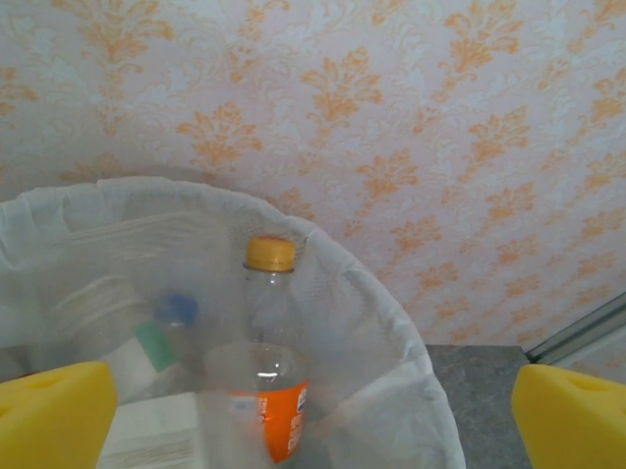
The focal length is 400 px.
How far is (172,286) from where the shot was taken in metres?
0.28

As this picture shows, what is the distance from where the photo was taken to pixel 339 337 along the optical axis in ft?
0.85

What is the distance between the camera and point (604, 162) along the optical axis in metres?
0.37

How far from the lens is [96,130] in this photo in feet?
0.86

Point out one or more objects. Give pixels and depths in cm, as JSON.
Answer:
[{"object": "orange-labelled bottle", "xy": [270, 379], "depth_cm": 23.7}, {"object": "blue-capped bottle", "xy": [173, 312], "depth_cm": 30.0}, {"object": "bin", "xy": [395, 336], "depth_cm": 23.2}]

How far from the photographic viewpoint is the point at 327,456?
9.94 inches

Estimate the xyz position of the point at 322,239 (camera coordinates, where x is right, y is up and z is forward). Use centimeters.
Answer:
(0.6, -0.3, 25.8)

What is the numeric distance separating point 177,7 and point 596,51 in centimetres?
28.2

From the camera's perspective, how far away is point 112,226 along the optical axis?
224 millimetres

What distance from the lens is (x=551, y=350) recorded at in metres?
0.69

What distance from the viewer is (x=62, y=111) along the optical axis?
25.0cm

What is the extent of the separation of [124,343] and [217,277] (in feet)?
0.28

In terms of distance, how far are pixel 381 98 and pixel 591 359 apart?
62.1cm

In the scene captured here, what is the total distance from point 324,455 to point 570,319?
0.56 m

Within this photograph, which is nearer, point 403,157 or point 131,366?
point 131,366

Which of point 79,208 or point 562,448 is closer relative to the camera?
point 562,448

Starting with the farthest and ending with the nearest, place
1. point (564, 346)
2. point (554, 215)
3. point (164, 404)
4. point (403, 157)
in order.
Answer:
point (564, 346) > point (554, 215) > point (403, 157) > point (164, 404)

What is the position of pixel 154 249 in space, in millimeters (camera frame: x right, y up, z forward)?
(-100, -10, 252)
